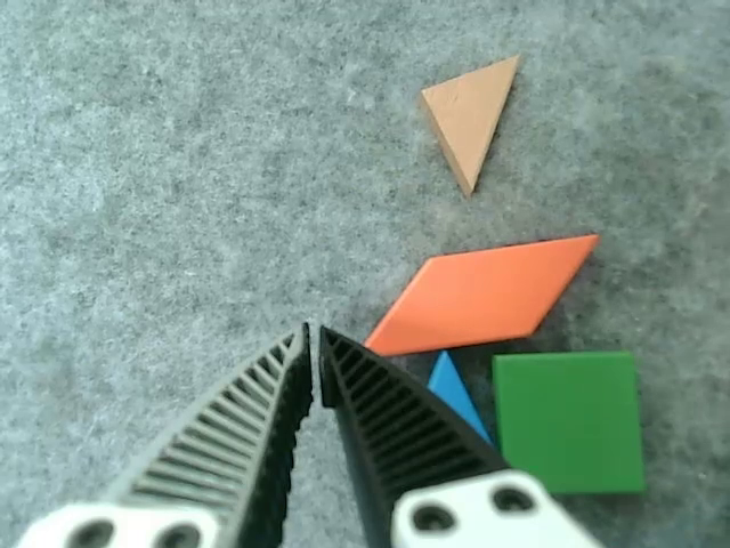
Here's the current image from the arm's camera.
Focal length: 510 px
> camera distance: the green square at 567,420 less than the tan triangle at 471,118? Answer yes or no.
yes
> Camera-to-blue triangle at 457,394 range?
around 13.4 centimeters
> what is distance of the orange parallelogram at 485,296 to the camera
around 13.5 centimeters
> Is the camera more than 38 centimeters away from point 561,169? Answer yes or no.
no
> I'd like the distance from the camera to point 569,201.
around 15.3 centimeters
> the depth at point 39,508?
around 14.9 centimeters
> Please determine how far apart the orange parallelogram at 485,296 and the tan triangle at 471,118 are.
around 5.8 centimeters
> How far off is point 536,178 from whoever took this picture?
around 15.4 centimeters
